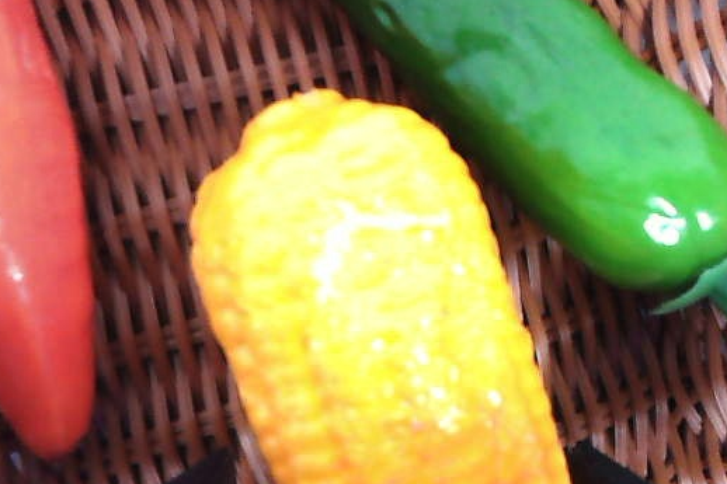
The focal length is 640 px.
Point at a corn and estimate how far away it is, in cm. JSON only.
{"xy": [381, 378], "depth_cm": 8.8}
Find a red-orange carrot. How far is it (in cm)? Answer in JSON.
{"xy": [9, 225], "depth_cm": 10.6}
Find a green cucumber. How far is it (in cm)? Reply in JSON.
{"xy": [564, 126], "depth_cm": 10.7}
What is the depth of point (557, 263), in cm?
13.9
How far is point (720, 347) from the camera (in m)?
0.136
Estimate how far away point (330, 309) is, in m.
0.087
